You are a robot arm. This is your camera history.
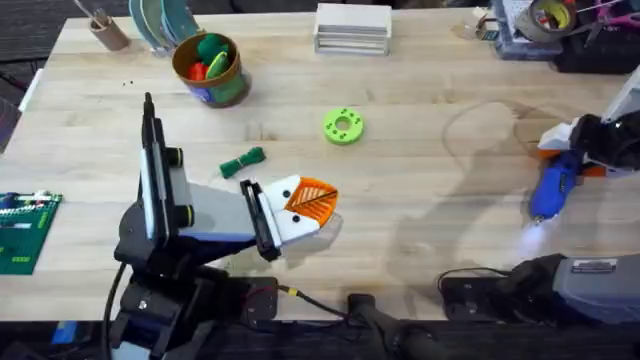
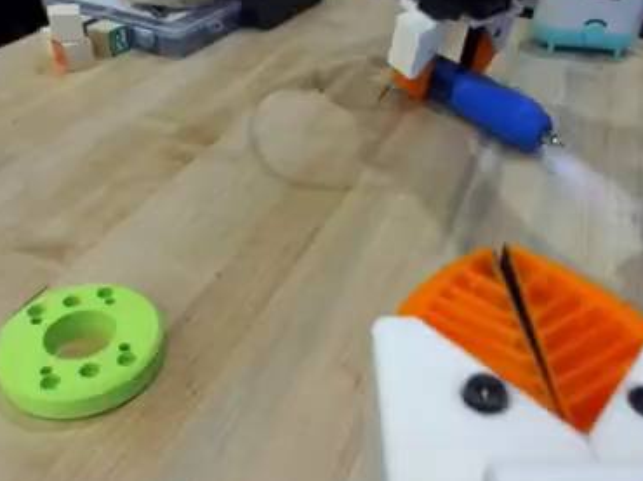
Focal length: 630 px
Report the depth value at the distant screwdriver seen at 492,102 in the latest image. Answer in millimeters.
583
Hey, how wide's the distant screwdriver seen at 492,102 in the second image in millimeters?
44
